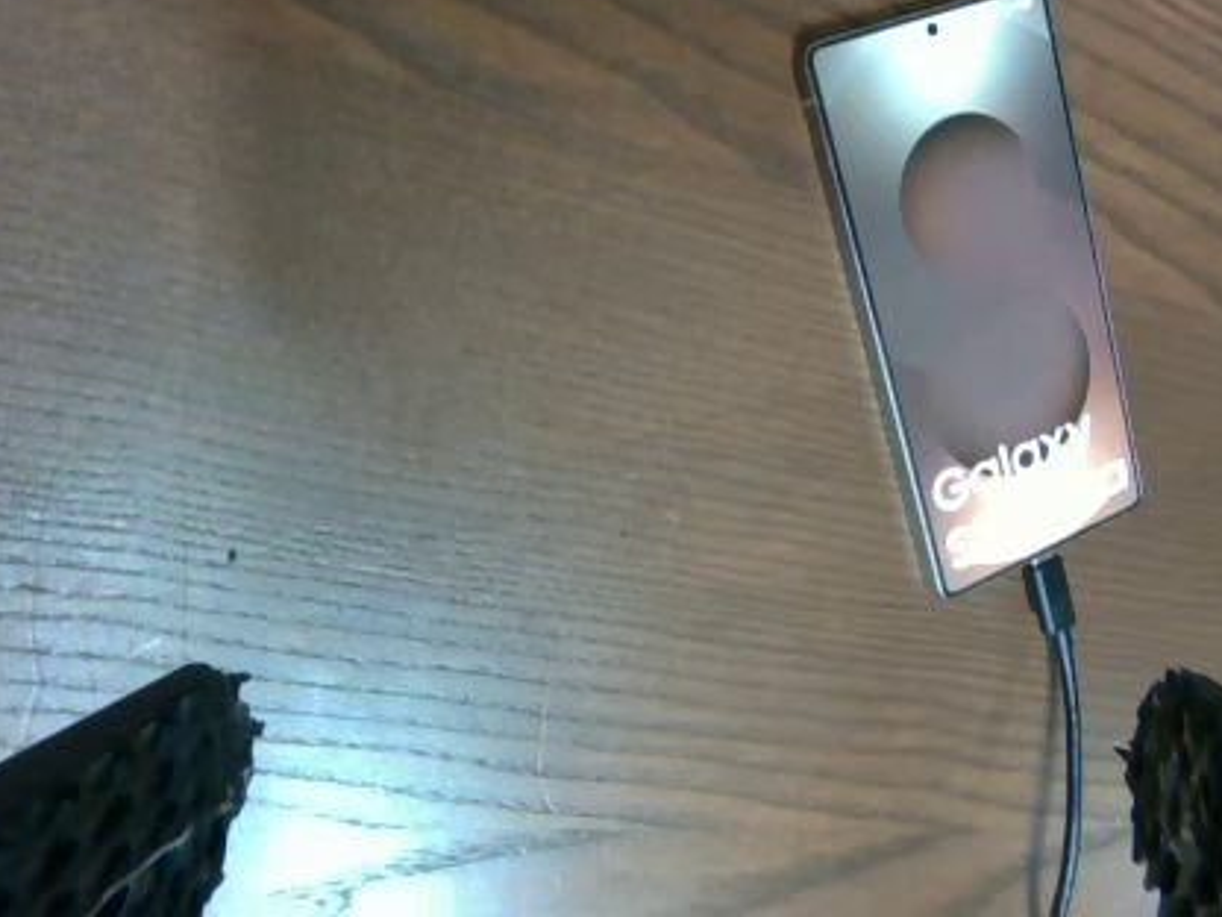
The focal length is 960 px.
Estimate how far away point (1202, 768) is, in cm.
8.4
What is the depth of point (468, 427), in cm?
22.9
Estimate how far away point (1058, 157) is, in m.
0.271
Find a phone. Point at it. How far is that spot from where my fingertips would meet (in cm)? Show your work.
Where the fingertips would meet: at (687, 727), depth ≈ 9.5 cm
Phone: at (935, 83), depth ≈ 25.4 cm
Forward = object depth − fingertip depth = 25.4 − 9.5 = 15.9 cm
Right of the fingertips ≈ 6.4 cm
Down from the fingertips ≈ -11.5 cm
Total distance = √(forward² + right² + down²) = √(15.9² + 6.4² + (-11.5)²) = 20.6 cm
